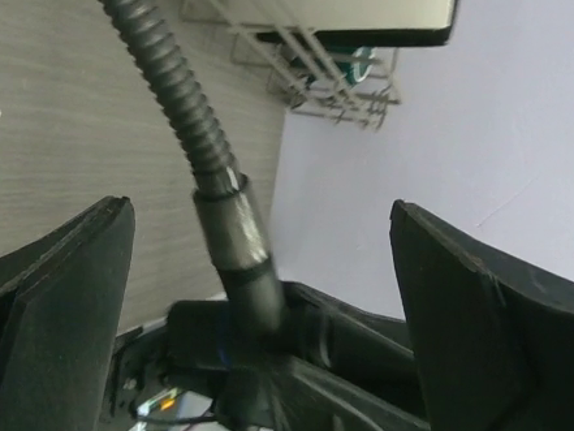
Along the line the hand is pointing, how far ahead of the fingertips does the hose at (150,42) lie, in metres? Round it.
About 0.02 metres.
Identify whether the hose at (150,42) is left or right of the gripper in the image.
Left.
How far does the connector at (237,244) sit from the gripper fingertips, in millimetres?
About 17 millimetres.
